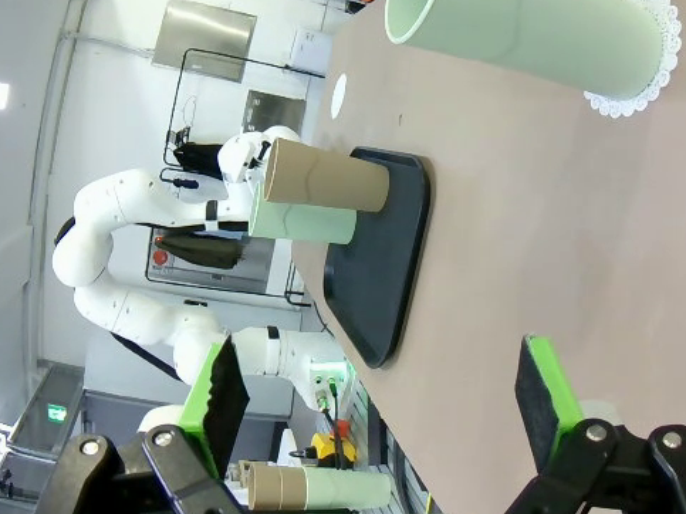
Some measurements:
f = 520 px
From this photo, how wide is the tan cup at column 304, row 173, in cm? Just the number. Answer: 7.2
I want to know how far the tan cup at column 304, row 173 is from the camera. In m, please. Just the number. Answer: 0.639
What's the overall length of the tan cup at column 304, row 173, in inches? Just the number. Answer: 6.4
